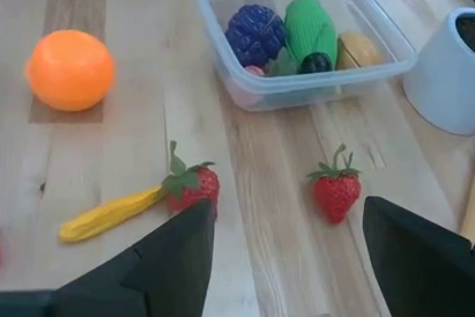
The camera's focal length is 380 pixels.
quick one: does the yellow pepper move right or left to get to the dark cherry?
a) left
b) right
b
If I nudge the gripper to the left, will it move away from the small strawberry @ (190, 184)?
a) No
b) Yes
a
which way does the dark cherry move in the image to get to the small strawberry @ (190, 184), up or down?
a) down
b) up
a
